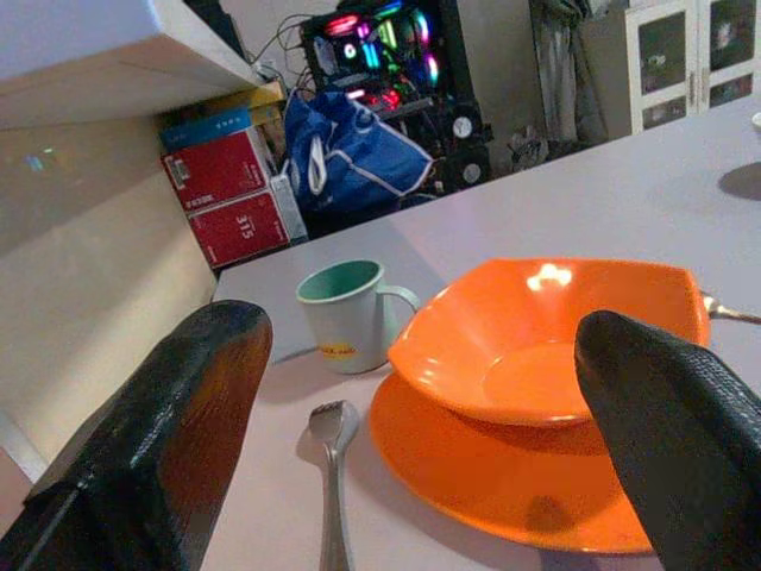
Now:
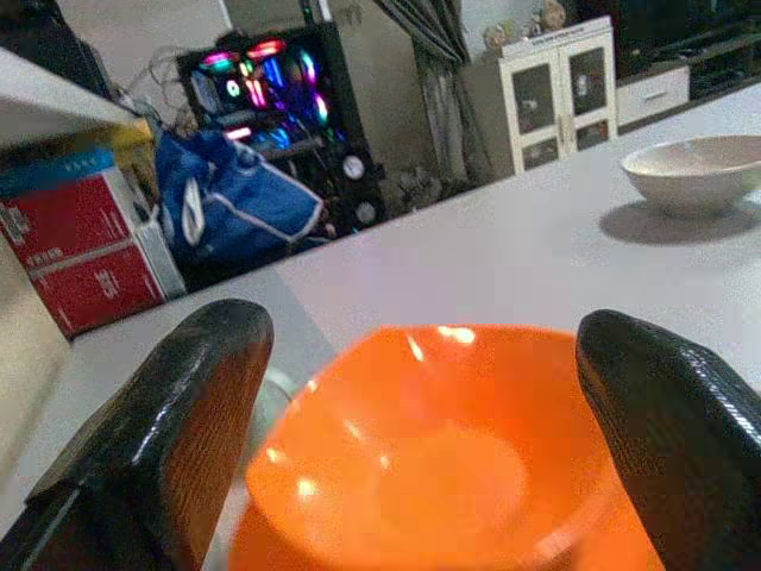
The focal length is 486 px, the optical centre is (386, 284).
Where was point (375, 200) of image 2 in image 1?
[481, 160]
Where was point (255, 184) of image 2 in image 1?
[371, 142]
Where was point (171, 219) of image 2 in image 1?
[298, 172]
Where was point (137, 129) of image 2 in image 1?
[270, 91]
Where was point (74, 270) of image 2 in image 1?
[221, 213]
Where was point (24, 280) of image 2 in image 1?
[183, 220]
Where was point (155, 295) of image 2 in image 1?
[283, 239]
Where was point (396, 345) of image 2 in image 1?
[506, 273]
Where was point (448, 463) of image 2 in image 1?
[548, 370]
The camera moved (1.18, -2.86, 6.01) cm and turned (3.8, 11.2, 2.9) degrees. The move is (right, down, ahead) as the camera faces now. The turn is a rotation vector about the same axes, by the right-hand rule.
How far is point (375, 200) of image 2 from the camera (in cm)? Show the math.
Same point in image 1: (481, 160)
Lens distortion: small
Without the rotation = (481, 160) rotated by (-3.8, -11.2, -2.9) degrees = (379, 194)
Parallax in y = 194 - 200 = -6 px, too small to triangulate
Depth by eye: about 112.0 cm
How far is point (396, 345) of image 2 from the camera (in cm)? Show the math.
Same point in image 1: (506, 273)
Lens distortion: small
Without the rotation = (506, 273) rotated by (-3.8, -11.2, -2.9) degrees = (409, 302)
Parallax in y = 302 - 345 = -43 px
Pixels from centre = 302 - 284 = 18 px
Depth = (focal length * move down - pixels from centre * move ahead) / parallax = (486 * (-2.86) - 18 * 6.01) / (-43) = (-1389.96 - 108.18) / (-43) = -1498.14 / (-43) = 34.8 cm
